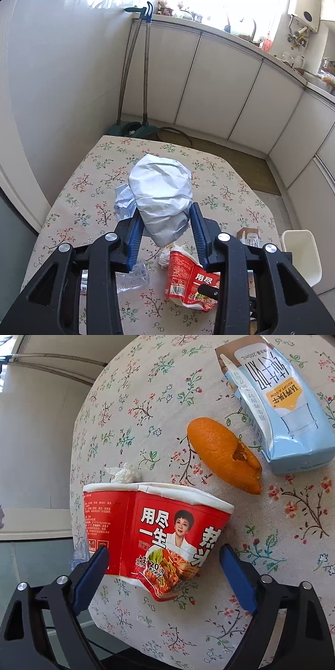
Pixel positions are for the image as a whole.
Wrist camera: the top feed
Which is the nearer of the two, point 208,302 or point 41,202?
point 208,302

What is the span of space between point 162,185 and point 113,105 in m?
0.896

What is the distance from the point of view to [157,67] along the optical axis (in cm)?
80.0

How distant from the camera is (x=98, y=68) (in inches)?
21.37

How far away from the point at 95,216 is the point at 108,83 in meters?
0.679

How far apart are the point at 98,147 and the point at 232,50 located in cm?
87.6

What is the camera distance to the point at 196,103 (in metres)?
0.937

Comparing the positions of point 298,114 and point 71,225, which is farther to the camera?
point 298,114

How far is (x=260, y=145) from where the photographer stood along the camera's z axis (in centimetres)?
107.7

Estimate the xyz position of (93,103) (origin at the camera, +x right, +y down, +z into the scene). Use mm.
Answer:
(-337, -295, 633)

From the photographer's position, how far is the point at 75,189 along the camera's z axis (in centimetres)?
34.0

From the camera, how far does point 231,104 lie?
0.907m

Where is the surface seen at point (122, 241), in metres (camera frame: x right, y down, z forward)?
(-0.023, 0.039, 0.075)

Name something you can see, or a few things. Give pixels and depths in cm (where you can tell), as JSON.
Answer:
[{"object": "clear plastic wrapper", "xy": [135, 276]}, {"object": "white bin", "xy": [303, 255]}, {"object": "big crumpled white paper ball", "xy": [161, 191]}, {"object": "floral table", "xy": [91, 196], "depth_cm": 34.1}]

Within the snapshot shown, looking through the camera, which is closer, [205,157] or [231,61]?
[205,157]

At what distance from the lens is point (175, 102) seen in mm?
949

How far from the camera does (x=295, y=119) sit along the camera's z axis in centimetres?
82.0

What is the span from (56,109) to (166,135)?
753 millimetres
